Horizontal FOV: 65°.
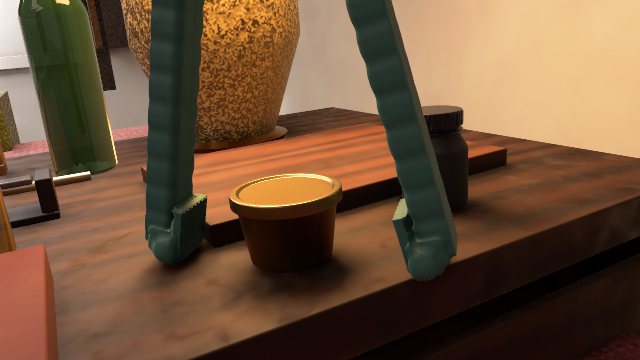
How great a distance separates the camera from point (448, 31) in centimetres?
118.9

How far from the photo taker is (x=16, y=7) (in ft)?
6.74

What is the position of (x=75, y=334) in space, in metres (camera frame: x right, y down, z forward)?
(-0.141, 0.089, 0.287)

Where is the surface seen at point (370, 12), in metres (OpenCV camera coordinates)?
(0.028, -0.092, 0.273)

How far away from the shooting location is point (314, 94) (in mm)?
1850

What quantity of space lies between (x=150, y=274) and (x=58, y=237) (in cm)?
14.3

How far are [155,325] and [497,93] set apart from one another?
98.3 centimetres

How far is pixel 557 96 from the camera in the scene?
970 millimetres

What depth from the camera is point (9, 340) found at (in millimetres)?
231

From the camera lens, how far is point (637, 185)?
456mm

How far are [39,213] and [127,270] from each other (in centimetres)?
18.6

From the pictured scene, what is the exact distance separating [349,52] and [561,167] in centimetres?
114.0

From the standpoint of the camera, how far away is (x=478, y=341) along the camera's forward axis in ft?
1.17

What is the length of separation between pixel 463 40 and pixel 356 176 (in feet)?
2.62

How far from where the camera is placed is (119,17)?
2.21 metres

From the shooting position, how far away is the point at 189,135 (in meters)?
0.35

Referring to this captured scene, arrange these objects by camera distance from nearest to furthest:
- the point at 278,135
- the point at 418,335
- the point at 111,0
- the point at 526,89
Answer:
the point at 418,335
the point at 278,135
the point at 526,89
the point at 111,0

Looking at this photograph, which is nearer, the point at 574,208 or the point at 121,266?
the point at 121,266

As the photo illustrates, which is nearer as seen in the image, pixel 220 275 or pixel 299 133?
pixel 220 275

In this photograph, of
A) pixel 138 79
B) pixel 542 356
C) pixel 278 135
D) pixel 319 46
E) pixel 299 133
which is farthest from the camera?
pixel 138 79

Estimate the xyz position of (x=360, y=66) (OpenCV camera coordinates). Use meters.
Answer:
(0.126, -0.353, 1.547)

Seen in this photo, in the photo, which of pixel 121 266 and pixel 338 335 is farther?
pixel 121 266

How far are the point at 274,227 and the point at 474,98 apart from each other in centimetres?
94.7
